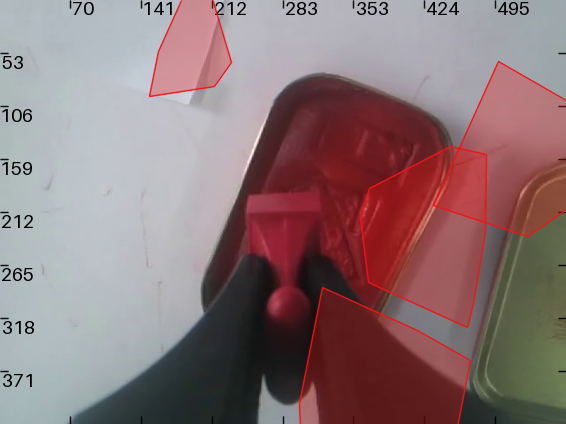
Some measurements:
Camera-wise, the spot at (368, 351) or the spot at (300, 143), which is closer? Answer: The spot at (368, 351).
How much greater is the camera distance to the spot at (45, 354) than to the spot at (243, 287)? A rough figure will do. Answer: 14 cm.
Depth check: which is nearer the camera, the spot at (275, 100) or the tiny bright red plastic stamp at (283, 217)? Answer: The tiny bright red plastic stamp at (283, 217).
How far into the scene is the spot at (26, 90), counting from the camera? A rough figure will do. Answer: 22 cm.
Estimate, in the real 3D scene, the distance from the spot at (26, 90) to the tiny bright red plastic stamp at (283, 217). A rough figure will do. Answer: 18 cm.
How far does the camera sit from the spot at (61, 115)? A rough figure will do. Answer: 22 cm.
